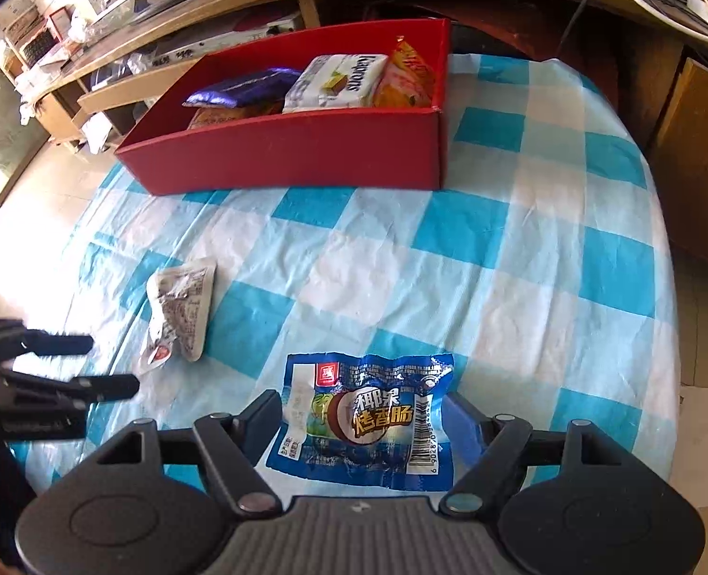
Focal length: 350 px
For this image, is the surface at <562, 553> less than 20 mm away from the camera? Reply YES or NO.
NO
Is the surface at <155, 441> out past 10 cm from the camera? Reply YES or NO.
NO
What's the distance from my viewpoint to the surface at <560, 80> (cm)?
25.3 cm
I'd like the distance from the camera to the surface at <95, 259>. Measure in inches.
11.5 in
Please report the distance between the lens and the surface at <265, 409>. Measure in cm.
11.5 cm
